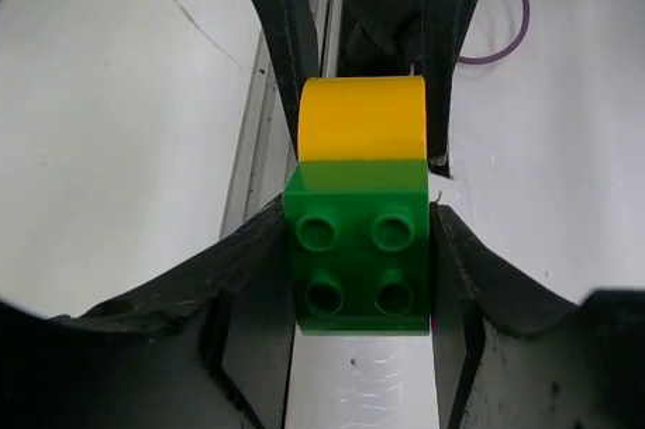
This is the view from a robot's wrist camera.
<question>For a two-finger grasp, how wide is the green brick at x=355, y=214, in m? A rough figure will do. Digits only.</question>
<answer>0.03</answer>
